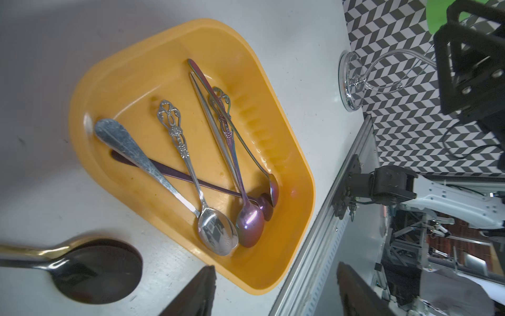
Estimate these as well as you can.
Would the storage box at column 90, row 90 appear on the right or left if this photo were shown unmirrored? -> left
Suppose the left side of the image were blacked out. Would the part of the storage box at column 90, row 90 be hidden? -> yes
